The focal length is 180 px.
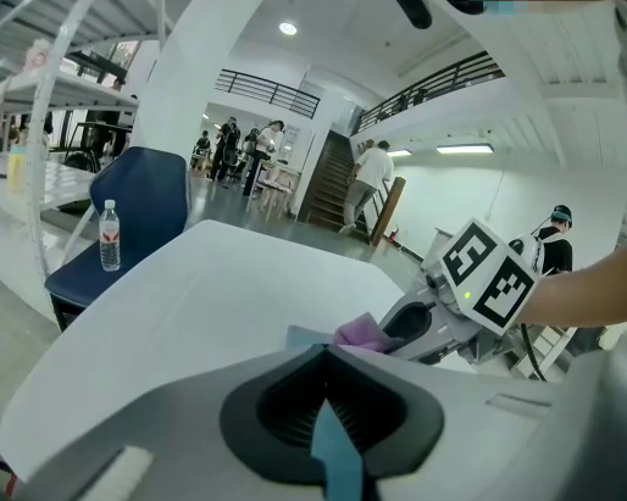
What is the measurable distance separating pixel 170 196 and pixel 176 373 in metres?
0.67

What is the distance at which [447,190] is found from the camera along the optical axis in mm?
2914

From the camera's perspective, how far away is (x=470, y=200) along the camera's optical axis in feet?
8.16

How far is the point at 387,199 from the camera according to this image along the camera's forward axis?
2.88 meters

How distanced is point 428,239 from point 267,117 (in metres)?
5.16

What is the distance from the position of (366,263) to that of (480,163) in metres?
3.55

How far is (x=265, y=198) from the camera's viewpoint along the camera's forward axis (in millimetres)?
2574

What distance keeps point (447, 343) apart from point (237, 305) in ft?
0.86

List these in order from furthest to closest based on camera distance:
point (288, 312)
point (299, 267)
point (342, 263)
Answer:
point (342, 263) > point (299, 267) > point (288, 312)

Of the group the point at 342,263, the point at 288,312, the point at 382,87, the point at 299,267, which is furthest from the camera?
the point at 382,87

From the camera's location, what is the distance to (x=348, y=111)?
4457 millimetres

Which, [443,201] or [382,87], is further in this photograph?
[382,87]

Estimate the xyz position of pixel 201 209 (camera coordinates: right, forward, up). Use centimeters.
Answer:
(-131.4, 198.0, 49.0)

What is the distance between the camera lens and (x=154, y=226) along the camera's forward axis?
54.9 centimetres

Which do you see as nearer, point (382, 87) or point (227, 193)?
point (227, 193)

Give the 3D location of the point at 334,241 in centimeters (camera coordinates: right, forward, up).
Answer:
(29.1, 250.0, 11.8)

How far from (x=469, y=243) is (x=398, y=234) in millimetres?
4132

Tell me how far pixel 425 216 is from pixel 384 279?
137.74 inches

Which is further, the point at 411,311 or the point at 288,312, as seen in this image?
the point at 288,312

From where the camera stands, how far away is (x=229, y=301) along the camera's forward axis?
0.25 metres

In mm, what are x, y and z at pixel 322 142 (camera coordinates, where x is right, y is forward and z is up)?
(123, 2544, 1637)

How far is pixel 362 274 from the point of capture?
0.54 meters

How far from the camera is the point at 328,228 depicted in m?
3.01
